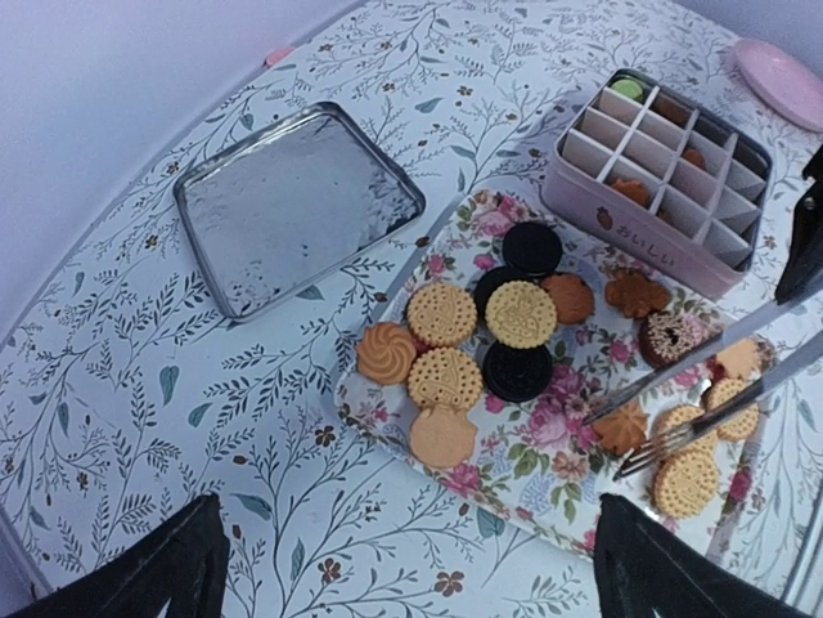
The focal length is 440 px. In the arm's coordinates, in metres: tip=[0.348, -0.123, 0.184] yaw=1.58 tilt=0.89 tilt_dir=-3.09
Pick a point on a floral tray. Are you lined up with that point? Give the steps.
Floral tray: at (538, 470)
Where the gripper would land if it went straight down: (424, 508)
Error right in the image ≈ 0.073 m
Error up in the image ≈ 0.021 m
Image right, in the arm's axes = (cos(yaw), sin(yaw)) = (cos(1.58), sin(1.58)) = (-0.009, 1.000)
Image up, in the arm's axes = (-sin(yaw), cos(yaw)) = (-1.000, -0.009)
Move = error right * image right + error up * image up = 0.073 * (-0.009, 1.000) + 0.021 * (-1.000, -0.009) = (-0.022, 0.073) m
New position = tip + move = (0.348, -0.123) + (-0.022, 0.073) = (0.326, -0.050) m
Length of the move = sqrt((-0.022)^2 + 0.073^2) = 0.076 m
Lined up (within 0.02 m)? 0.076 >= 0.02, so no
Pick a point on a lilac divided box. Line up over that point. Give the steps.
Lilac divided box: at (696, 232)
Where the gripper would land if it went straight down: (424, 508)
Error right in the image ≈ 0.217 m
Error up in the image ≈ 0.179 m
Image right, in the arm's axes = (cos(yaw), sin(yaw)) = (cos(1.58), sin(1.58)) = (-0.009, 1.000)
Image up, in the arm's axes = (-sin(yaw), cos(yaw)) = (-1.000, -0.009)
Move = error right * image right + error up * image up = 0.217 * (-0.009, 1.000) + 0.179 * (-1.000, -0.009) = (-0.181, 0.215) m
New position = tip + move = (0.348, -0.123) + (-0.181, 0.215) = (0.167, 0.092) m
Length of the move = sqrt((-0.181)^2 + 0.215^2) = 0.281 m
Lined up before moving (within 0.02 m)? 0.281 >= 0.02, so no
